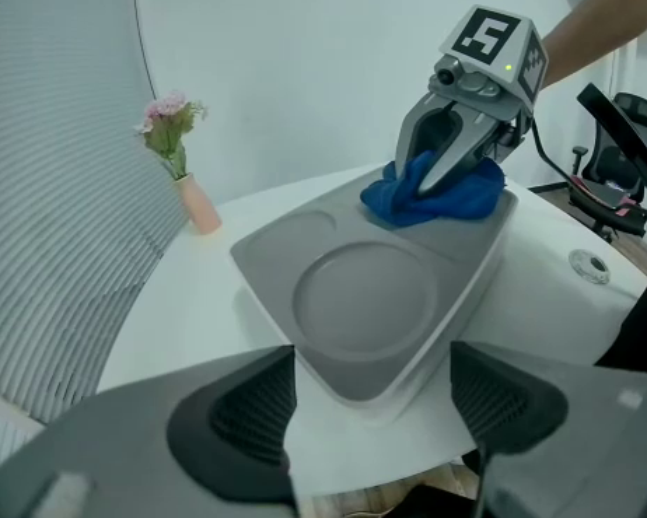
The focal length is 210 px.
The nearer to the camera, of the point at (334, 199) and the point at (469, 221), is the point at (469, 221).
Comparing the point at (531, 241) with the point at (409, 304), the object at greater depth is the point at (531, 241).
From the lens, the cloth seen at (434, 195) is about 165mm away.
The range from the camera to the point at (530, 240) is 204mm.
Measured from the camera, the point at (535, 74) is 80mm away.
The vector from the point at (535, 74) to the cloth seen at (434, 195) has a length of 147mm.
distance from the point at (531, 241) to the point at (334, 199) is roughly 276mm
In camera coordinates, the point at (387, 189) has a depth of 177mm.
